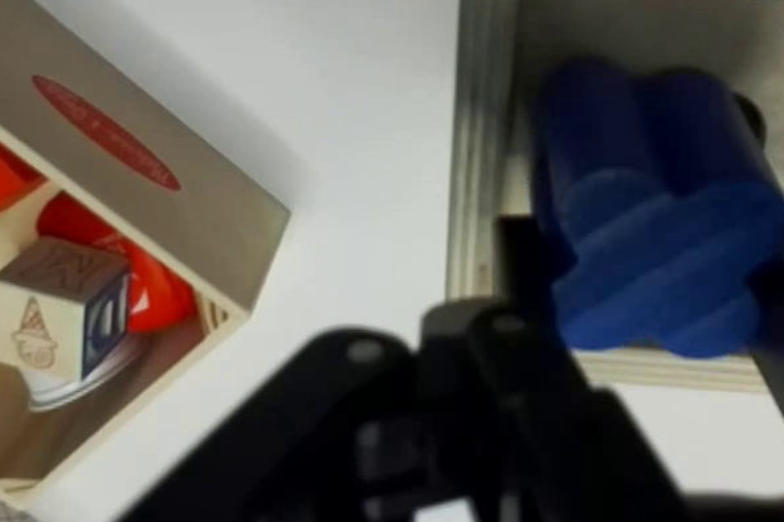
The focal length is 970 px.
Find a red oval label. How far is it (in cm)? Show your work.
Location: (103, 134)
Endpoints: (32, 77), (180, 188)
Size in the image = √((180 − 32)² + (188 − 77)²) = 185 px
True size ≈ 5.6 cm
Distance = focal length × true size ÷ size in the image = 970 × 5.6 ÷ 185 = 29.4 cm
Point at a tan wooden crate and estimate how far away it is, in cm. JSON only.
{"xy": [211, 216], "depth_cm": 31.6}
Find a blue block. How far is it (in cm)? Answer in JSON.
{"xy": [658, 223], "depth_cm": 14.3}
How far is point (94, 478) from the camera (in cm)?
42.8
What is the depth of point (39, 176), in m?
0.323
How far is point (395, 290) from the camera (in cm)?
37.1
